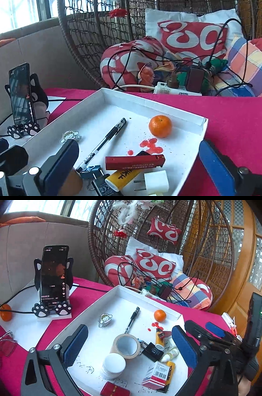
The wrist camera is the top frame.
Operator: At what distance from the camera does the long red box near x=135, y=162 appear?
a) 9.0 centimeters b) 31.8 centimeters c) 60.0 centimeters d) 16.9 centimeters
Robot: d
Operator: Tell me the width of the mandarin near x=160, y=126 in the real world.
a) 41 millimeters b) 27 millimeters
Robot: a
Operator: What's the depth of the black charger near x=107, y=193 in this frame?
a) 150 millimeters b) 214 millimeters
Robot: a
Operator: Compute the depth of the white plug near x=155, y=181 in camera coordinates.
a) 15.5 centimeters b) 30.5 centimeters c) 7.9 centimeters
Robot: a
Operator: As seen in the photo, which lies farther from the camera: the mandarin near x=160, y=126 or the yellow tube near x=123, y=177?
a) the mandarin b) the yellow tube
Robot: a
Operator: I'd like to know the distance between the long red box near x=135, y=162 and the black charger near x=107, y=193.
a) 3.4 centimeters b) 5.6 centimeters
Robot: b
